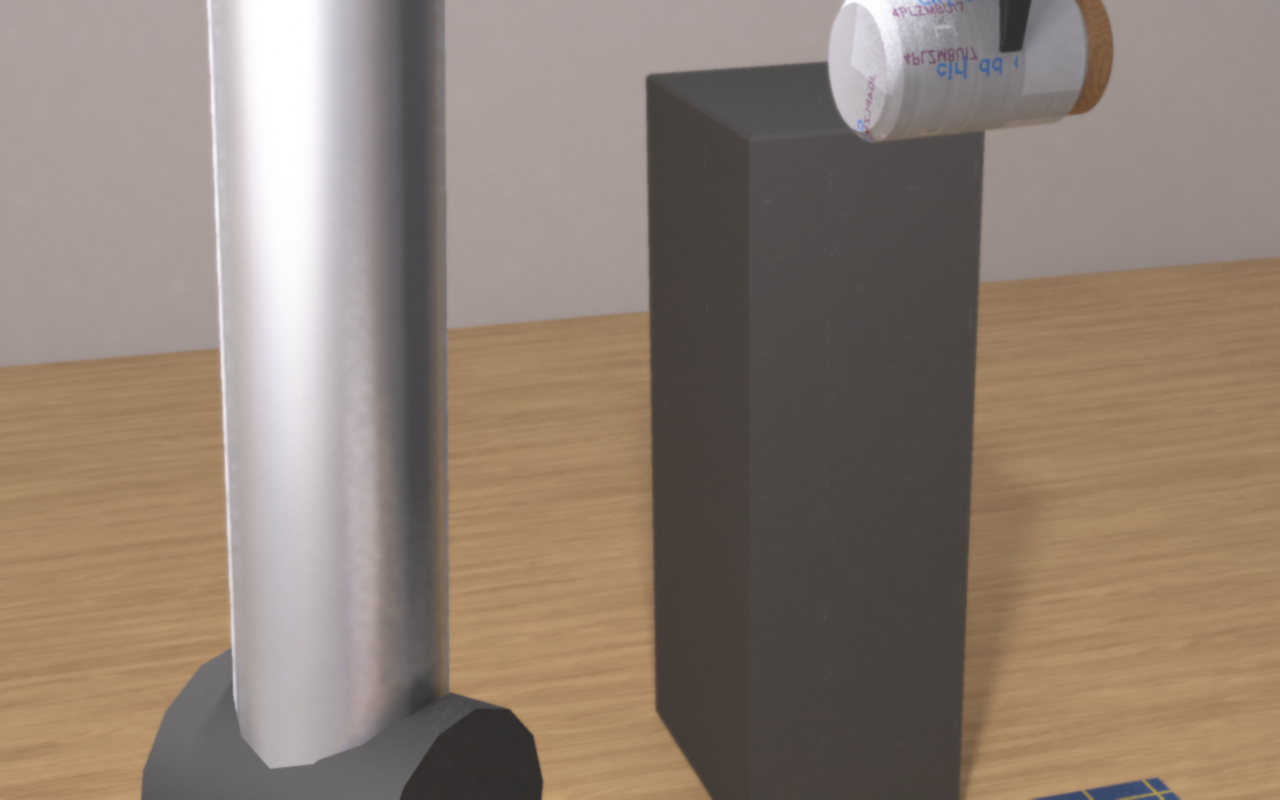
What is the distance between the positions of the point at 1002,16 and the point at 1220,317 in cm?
307.4

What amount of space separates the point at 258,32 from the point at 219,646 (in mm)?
2174

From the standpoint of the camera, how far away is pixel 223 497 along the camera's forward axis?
10.465ft

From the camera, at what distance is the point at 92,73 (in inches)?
144.94

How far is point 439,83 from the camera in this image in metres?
0.646

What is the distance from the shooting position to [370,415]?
2.123 feet

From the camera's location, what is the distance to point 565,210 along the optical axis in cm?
396.4

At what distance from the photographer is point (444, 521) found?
27.07 inches

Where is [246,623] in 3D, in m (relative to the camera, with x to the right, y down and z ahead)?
(-0.127, 0.072, 0.676)

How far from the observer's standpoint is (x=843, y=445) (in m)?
2.076

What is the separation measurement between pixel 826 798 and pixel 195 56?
2074mm

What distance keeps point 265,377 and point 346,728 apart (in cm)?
11.8

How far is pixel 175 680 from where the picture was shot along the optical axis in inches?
102.93

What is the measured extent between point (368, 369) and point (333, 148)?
0.226 feet

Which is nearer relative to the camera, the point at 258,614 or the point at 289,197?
the point at 289,197

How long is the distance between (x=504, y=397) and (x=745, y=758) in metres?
1.518

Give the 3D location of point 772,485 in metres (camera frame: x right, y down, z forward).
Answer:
(0.131, 0.084, 2.068)

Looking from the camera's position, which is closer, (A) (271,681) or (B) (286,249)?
(B) (286,249)

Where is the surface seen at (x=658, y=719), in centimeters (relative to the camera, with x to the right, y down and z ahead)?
(2.2, 38.0, 249.7)

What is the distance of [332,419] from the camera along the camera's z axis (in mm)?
644
